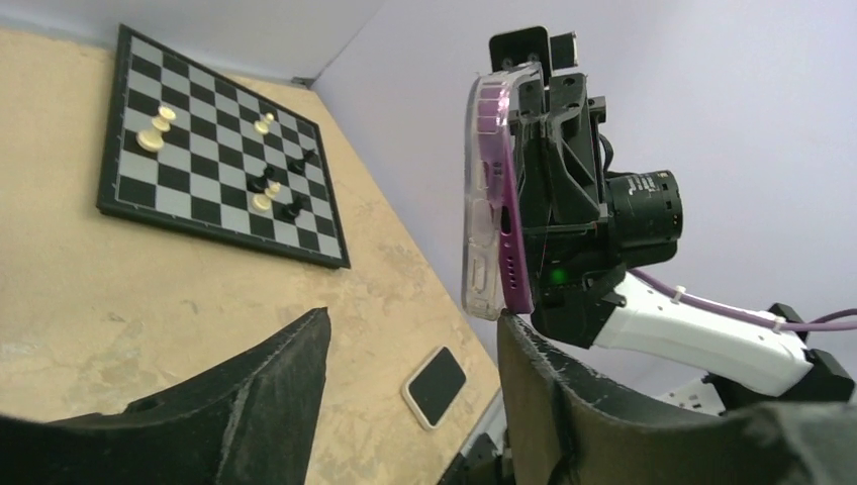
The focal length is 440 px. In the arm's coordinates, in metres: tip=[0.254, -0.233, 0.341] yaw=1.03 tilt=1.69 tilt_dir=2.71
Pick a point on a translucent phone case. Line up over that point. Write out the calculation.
Translucent phone case: at (495, 288)
Spot straight below the gripper: (411, 317)
Gap right in the picture ~ 0.004 m
Gap up in the picture ~ -0.008 m (measured in the arm's xy plane; from this camera angle, the point appears above the landing spot)
Picture right, in the arm's axes = (cos(yaw), sin(yaw)) = (cos(1.03), sin(1.03)) = (0.515, 0.857)
Picture up, in the arm's axes = (-sin(yaw), cos(yaw)) = (-0.857, 0.515)
Move = gap right * picture right + gap up * picture up = 0.004 * (0.515, 0.857) + (-0.008) * (-0.857, 0.515) = (0.009, -0.001) m
Target = tip + move = (0.254, -0.233) + (0.009, -0.001) = (0.263, -0.234) m
Distance to move = sqrt(0.009**2 + (-0.001)**2) = 0.009 m
Lined up before moving (within 0.02 m)? 0.009 < 0.02, so yes
